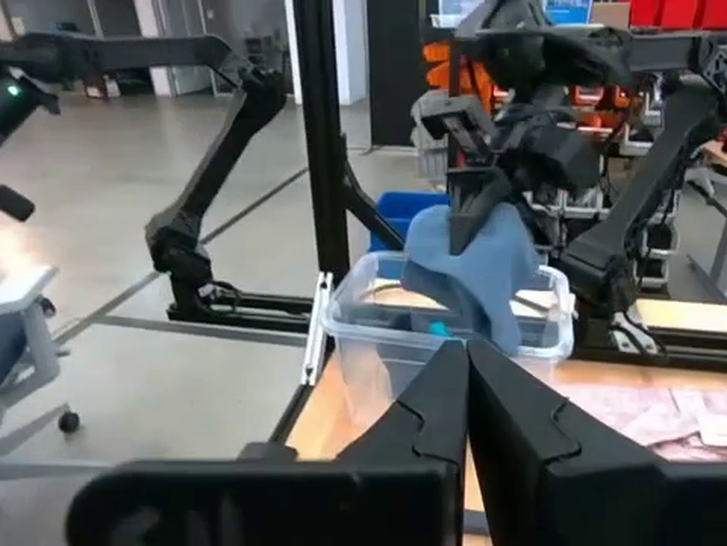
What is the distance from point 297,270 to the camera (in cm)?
277.7

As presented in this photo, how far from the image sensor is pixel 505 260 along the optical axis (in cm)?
41.4

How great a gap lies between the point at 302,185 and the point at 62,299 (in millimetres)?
2004

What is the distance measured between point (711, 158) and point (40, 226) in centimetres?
396.3

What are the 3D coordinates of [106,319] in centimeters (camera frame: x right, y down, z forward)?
(-119.6, 21.8, 242.0)

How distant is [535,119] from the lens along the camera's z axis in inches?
16.47

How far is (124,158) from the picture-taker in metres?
4.939

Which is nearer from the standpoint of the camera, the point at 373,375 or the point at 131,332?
the point at 373,375

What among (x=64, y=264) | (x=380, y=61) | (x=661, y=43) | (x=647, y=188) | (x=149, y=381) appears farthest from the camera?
(x=380, y=61)

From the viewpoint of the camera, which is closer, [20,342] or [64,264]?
[20,342]

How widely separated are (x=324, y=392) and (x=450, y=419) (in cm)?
57.8

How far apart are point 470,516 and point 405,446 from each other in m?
0.449

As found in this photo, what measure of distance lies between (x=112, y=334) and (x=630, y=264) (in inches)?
89.72

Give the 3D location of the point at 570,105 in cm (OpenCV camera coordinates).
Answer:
(19.6, -15.9, 44.5)

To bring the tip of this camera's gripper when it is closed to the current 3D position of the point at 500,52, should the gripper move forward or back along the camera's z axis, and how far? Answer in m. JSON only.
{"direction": "forward", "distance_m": 0.305}

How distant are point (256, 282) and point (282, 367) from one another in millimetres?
777

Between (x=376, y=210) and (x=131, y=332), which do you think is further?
(x=131, y=332)

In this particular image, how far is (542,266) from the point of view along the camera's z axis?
1.897ft

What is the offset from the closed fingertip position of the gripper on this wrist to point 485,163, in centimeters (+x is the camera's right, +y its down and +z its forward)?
(8.3, -11.3, 30.2)

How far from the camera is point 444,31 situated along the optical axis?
241.2 cm

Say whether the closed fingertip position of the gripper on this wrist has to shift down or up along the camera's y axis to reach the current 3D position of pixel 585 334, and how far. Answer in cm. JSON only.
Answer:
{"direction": "down", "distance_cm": 6.5}

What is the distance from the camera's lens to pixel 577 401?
519mm

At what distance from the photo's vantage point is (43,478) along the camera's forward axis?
1.595m

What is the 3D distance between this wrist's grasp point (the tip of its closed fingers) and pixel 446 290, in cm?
32.6

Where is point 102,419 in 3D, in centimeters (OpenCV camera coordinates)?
(-91.5, 51.7, 181.5)

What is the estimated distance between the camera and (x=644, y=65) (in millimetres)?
487

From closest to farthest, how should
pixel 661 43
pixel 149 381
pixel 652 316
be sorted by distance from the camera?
pixel 661 43 → pixel 652 316 → pixel 149 381
